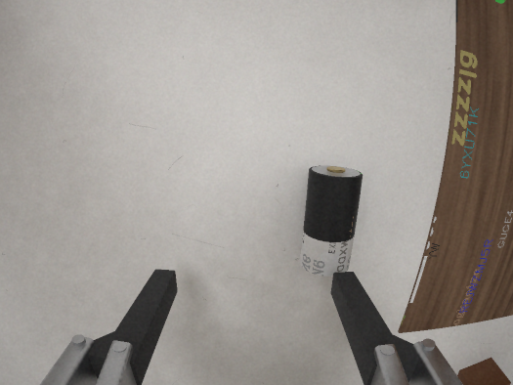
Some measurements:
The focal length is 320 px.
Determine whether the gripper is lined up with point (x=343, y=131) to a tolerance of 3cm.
No.

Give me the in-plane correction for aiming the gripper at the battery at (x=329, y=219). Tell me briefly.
I'd say 3.4cm right and 2.8cm up.

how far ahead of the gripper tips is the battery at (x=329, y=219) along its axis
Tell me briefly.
0.9cm ahead.

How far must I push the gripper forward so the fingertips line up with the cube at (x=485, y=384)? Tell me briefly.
That'd be 1.1cm.

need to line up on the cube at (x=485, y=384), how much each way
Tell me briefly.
19.3cm right and 13.1cm down, then it's aligned.

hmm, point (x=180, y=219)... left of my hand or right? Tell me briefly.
Easy: left.

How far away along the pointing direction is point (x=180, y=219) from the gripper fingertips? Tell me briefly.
Around 3.4cm forward.

